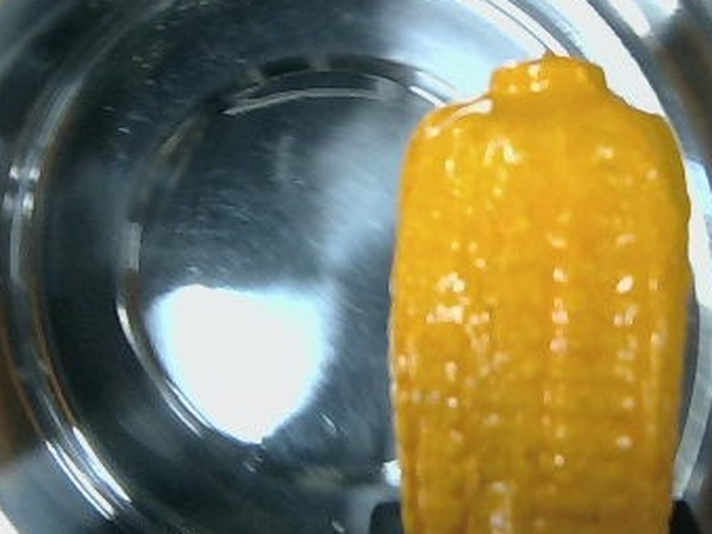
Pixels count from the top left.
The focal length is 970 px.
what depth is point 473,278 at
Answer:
5 in
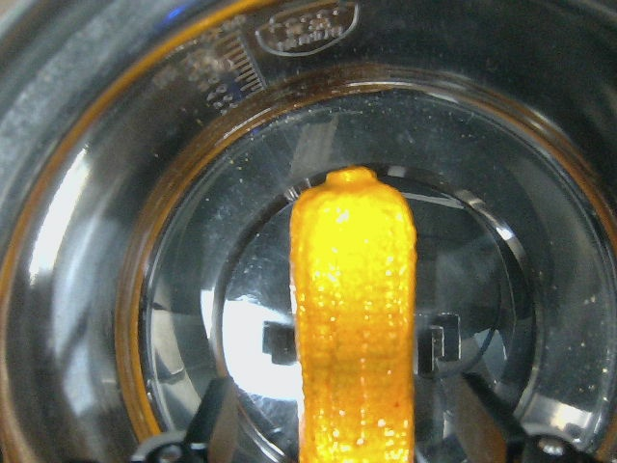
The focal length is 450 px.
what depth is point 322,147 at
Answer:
7 in
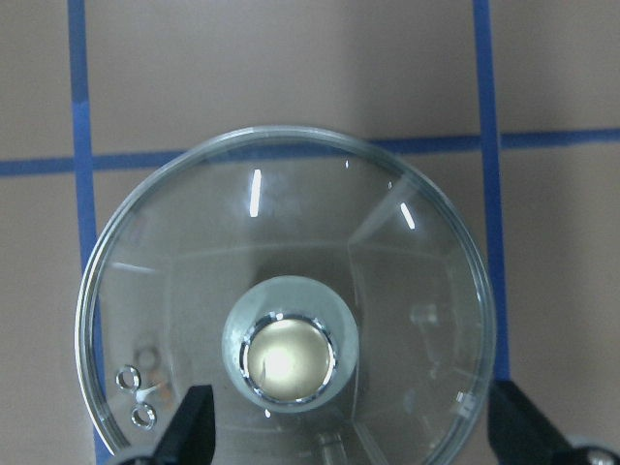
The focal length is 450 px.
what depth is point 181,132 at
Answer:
10 in
